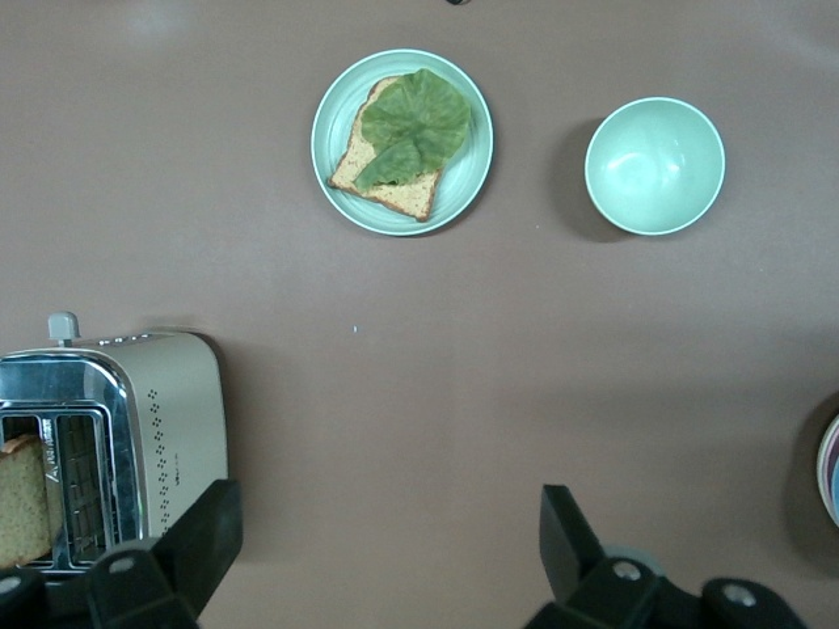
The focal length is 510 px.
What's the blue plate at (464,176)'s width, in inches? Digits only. 7.8
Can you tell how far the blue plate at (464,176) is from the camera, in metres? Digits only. 0.560
